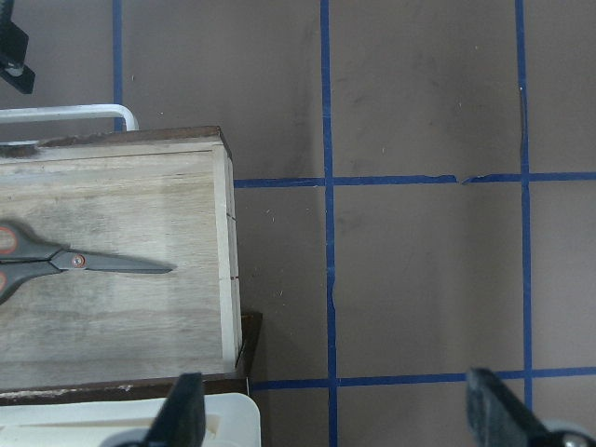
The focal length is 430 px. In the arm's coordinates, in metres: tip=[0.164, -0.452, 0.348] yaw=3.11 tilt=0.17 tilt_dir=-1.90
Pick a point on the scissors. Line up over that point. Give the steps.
Scissors: pixel (84, 262)
Where the gripper would land: (298, 291)
Error right in the image: about -0.190 m
Error up in the image: about 0.043 m
Image right, in the arm's axes = (cos(yaw), sin(yaw)) = (cos(3.11), sin(3.11)) = (-1.000, 0.032)
Image up, in the arm's axes = (-sin(yaw), cos(yaw)) = (-0.032, -1.000)
Move = error right * image right + error up * image up = -0.190 * (-1.000, 0.032) + 0.043 * (-0.032, -1.000) = (0.189, -0.049) m
New position = tip + move = (0.164, -0.452) + (0.189, -0.049) = (0.353, -0.501) m
Distance to move = sqrt(0.189^2 + (-0.049)^2) = 0.195 m
Lined up before moving (within 0.02 m)? 0.195 >= 0.02, so no
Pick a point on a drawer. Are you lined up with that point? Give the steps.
Drawer: pixel (140, 316)
Where the gripper would land: (298, 291)
Error right in the image: about -0.144 m
Error up in the image: about -0.006 m
Image right, in the arm's axes = (cos(yaw), sin(yaw)) = (cos(3.11), sin(3.11)) = (-1.000, 0.032)
Image up, in the arm's axes = (-sin(yaw), cos(yaw)) = (-0.032, -1.000)
Move = error right * image right + error up * image up = -0.144 * (-1.000, 0.032) + (-0.006) * (-0.032, -1.000) = (0.144, 0.001) m
New position = tip + move = (0.164, -0.452) + (0.144, 0.001) = (0.308, -0.451) m
Distance to move = sqrt(0.144^2 + 0.001^2) = 0.144 m
Lined up (within 0.02 m)? 0.144 >= 0.02, so no
